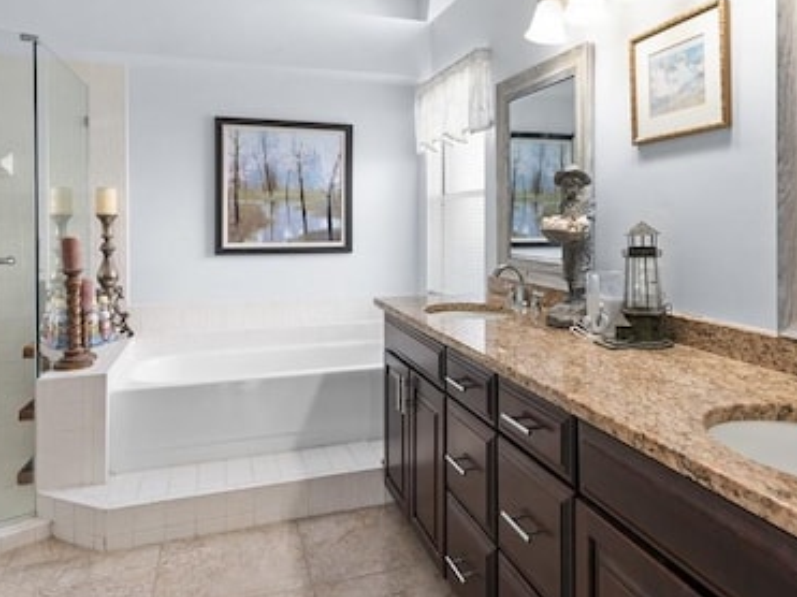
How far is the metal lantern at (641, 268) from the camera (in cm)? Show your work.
Endpoints: (644, 222), (644, 314)
True size ≈ 25.7 cm
Apparent size = 314 − 222 = 92 px
Focal length ≈ 600 px
Depth = focal length × true size ÷ apparent size = 600 × 25.7 ÷ 92 = 167.6 cm
